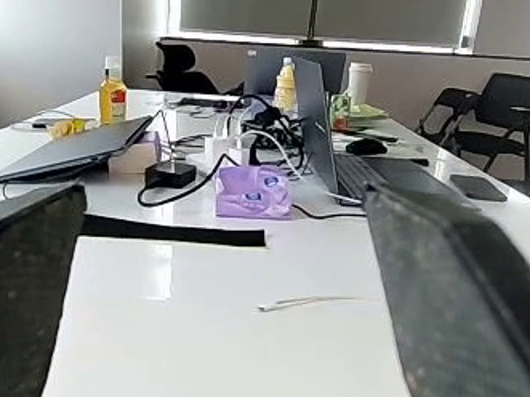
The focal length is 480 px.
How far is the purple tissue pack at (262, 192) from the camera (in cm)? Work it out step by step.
Actual size: about 11.3 cm
Edges: (216, 192), (290, 192)
Size in pixels = 290 - 216 = 74 px
Distance from the camera = focal length * actual size / size in pixels = 480 * 11.3 / 74 = 73.3 cm
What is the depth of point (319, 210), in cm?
78.6
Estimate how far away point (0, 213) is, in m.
0.078
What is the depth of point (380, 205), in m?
0.094
